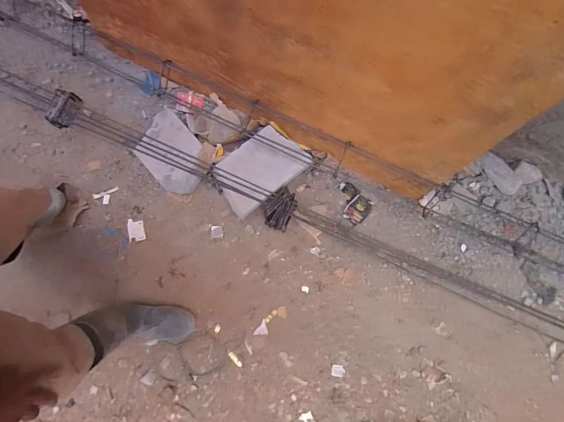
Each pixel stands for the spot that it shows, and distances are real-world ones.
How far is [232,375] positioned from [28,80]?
3.910 ft

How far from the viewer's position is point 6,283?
39.44 inches

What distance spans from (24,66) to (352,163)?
46.71 inches

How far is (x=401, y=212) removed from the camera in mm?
1155

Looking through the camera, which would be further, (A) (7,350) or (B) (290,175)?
(B) (290,175)

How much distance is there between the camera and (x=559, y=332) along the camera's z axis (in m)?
1.092

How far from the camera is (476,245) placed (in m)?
1.131

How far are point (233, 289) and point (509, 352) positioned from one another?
94.1cm

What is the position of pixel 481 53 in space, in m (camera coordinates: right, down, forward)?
(0.392, -0.308, 0.642)

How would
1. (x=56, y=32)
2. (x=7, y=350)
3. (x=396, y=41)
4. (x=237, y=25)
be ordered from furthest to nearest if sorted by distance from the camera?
(x=56, y=32) → (x=237, y=25) → (x=396, y=41) → (x=7, y=350)

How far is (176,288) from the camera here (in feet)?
3.596

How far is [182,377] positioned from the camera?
1045mm

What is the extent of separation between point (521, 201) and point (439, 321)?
0.499m

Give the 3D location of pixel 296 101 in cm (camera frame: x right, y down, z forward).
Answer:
(4.3, -33.3, 99.2)

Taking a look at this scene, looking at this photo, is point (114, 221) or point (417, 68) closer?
point (417, 68)

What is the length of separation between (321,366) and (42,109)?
1.261 m

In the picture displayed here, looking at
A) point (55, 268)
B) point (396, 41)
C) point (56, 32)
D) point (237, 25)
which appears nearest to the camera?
point (396, 41)

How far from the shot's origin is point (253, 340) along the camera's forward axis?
108.1 centimetres

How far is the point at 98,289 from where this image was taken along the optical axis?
42.07 inches

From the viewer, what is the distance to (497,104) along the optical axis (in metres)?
0.721

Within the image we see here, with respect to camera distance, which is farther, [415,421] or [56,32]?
[56,32]

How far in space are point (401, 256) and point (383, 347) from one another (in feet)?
1.029

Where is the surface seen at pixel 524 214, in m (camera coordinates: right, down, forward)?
(0.830, 0.013, 1.124)
